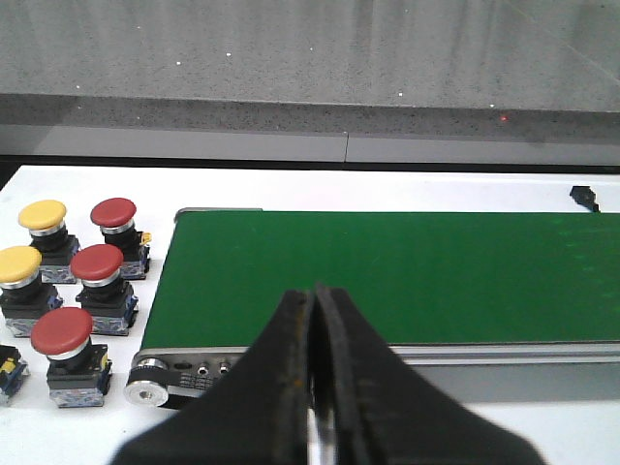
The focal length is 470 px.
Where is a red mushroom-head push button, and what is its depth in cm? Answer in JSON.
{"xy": [61, 333], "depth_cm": 31.6}
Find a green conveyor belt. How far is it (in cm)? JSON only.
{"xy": [433, 278], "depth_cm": 37.7}
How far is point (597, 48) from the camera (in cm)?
78.1
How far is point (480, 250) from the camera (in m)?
0.407
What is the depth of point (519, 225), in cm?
43.7
